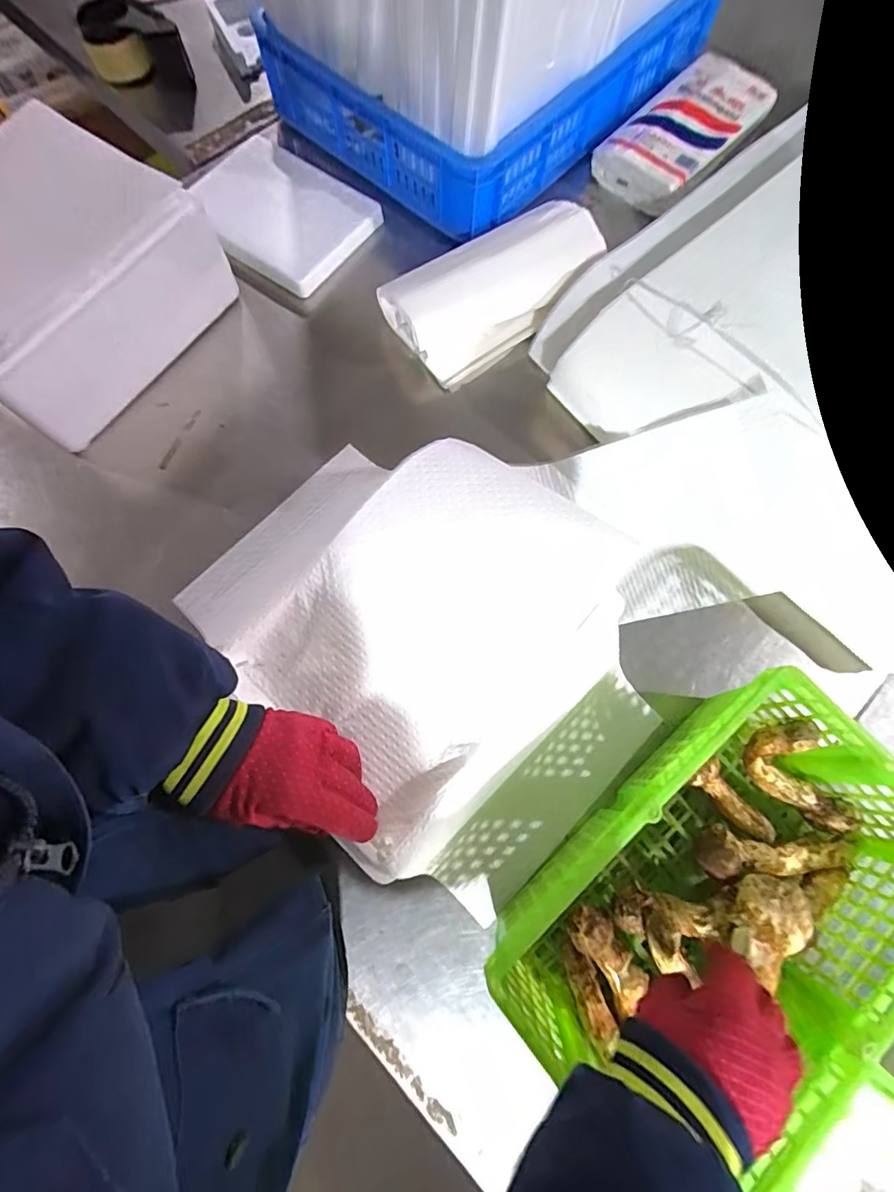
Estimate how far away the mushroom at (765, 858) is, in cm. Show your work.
Opposite edges: (694, 845), (851, 862)
True size ~ 13.7 cm
Size in the image = sqrt((851 - 694)**2 + (862 - 845)**2) = 158 px
Focal length ~ 490 px
Distance from the camera = focal length * true size / size in the image = 490 * 13.7 / 158 = 42.5 cm
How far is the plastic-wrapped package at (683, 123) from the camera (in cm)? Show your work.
Opposite edges: (612, 195), (749, 71)
True size ~ 26.9 cm
Size in the image = sqrt((749 - 612)**2 + (195 - 71)**2) = 185 px
Distance from the camera = focal length * true size / size in the image = 490 * 26.9 / 185 = 71.2 cm
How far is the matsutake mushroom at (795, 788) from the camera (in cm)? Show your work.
Opposite edges: (788, 721), (842, 835)
True size ~ 11.2 cm
Size in the image = sqrt((842 - 788)**2 + (835 - 721)**2) = 126 px
Distance from the camera = focal length * true size / size in the image = 490 * 11.2 / 126 = 43.6 cm
